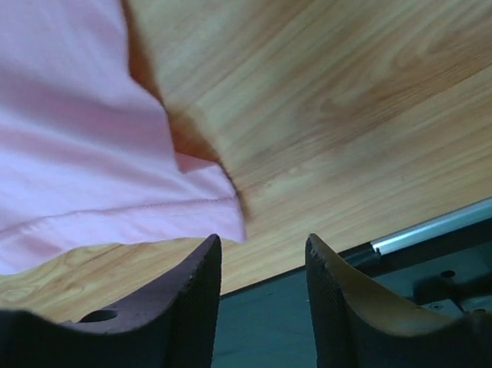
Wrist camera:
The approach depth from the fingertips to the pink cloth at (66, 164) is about 39 millimeters.
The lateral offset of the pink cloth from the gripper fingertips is 88 millimeters left.
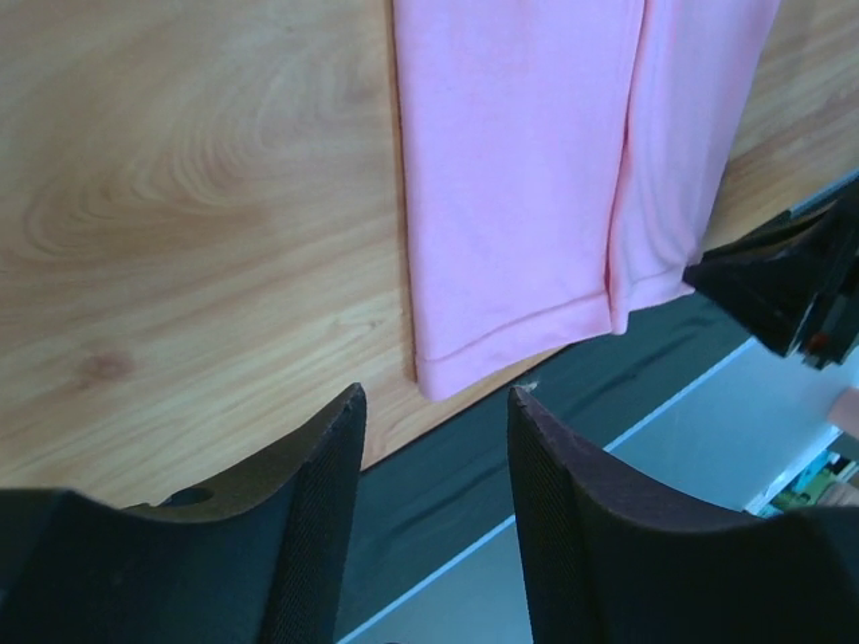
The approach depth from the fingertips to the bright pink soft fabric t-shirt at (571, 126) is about 142 millimeters.
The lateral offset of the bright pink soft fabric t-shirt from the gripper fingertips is 61 millimeters right.
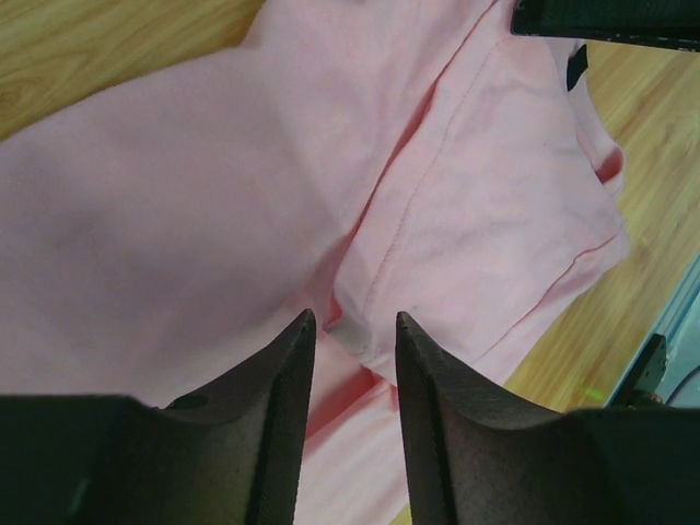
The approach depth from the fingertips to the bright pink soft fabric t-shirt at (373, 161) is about 60 millimeters.
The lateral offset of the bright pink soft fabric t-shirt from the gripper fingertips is 7 millimeters right.
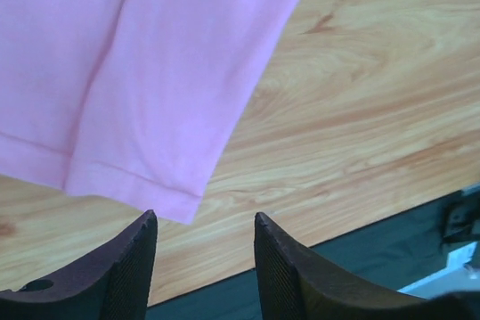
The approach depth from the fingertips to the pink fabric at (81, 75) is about 97 millimeters.
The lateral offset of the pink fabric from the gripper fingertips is 75 millimeters left.
